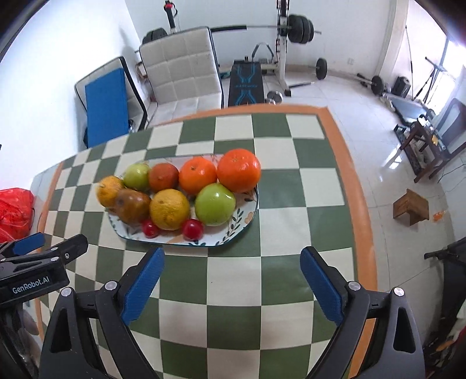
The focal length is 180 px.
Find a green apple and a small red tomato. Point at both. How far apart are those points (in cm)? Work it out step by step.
Green apple: at (215, 203), depth ~ 23.6 cm
Small red tomato: at (193, 228), depth ~ 24.4 cm
Offset across the image ~ 4.8 cm
Depth offset = 24.4 - 23.6 = 0.8 cm
Distance = sqrt(offset across the image**2 + depth offset**2) = sqrt(4.8**2 + 0.8**2) = 4.9 cm
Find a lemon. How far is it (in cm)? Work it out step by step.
Pixel: (170, 209)
Edges: (154, 195), (183, 222)
Apparent size = sqrt((183 - 154)**2 + (222 - 195)**2) = 40 px
Actual size ~ 5.6 cm
Depth = focal length * actual size / apparent size = 180 * 5.6 / 40 = 25.2 cm
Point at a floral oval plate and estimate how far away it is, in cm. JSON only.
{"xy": [215, 236], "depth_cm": 25.9}
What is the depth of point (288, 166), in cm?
31.4
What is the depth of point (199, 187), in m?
0.26
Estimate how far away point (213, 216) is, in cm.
24.0
